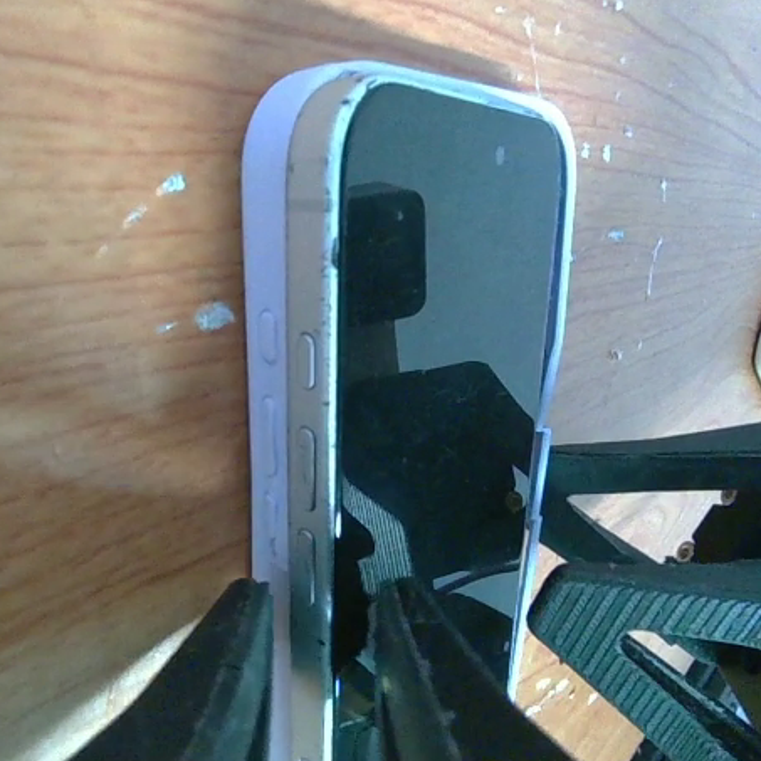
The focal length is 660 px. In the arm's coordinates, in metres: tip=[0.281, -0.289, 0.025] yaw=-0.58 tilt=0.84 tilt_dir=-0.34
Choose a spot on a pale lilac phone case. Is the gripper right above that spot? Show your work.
Pale lilac phone case: pixel (271, 345)
Where the gripper would land: (324, 618)
Offset right in the image ~ -0.003 m
Offset up in the image ~ 0.040 m
Image right, in the arm's axes = (cos(yaw), sin(yaw)) = (cos(-0.58), sin(-0.58)) = (0.836, -0.548)
Image up, in the arm's axes = (-sin(yaw), cos(yaw)) = (0.548, 0.836)
Move = offset right * image right + offset up * image up = -0.003 * (0.836, -0.548) + 0.040 * (0.548, 0.836) = (0.019, 0.035) m
Goal = tip + move = (0.281, -0.289) + (0.019, 0.035) = (0.300, -0.254) m
Length of the move = sqrt(0.019**2 + 0.035**2) = 0.040 m
Lined up (within 0.02 m)? 0.040 >= 0.02, so no
